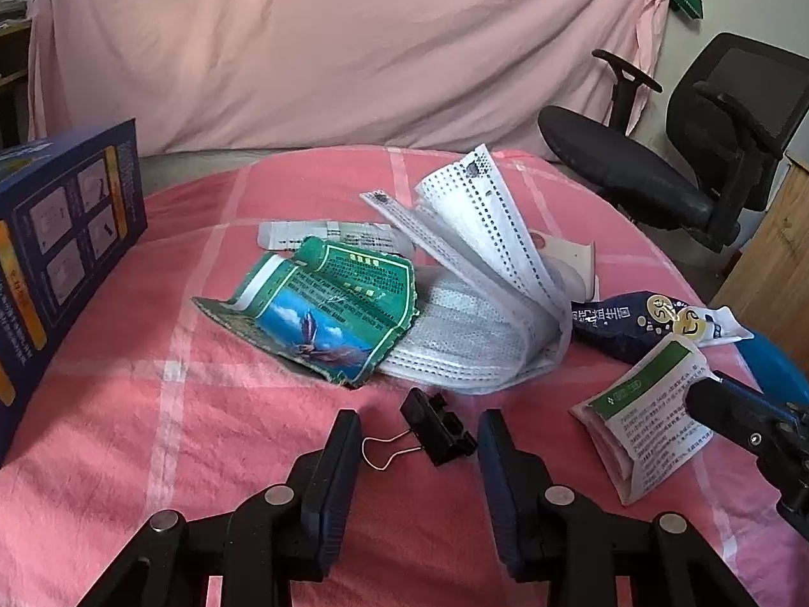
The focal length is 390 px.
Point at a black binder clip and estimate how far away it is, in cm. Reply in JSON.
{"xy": [439, 431], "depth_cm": 12.0}
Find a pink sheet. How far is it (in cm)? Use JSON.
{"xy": [152, 410], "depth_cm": 11.1}
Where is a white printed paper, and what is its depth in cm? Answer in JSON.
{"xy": [645, 436], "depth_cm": 13.0}
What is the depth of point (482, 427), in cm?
11.1
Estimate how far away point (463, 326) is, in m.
0.14
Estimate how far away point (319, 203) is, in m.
0.22
